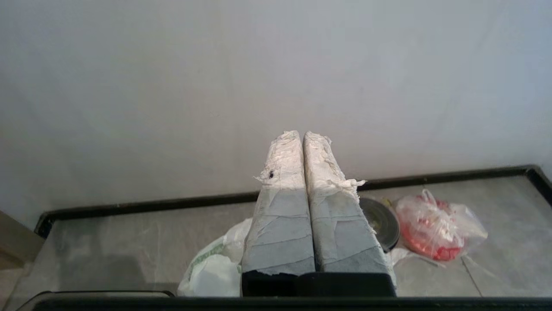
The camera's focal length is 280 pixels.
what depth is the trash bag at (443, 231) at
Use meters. ~0.733 meters
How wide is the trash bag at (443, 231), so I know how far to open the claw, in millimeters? ~230 millimeters
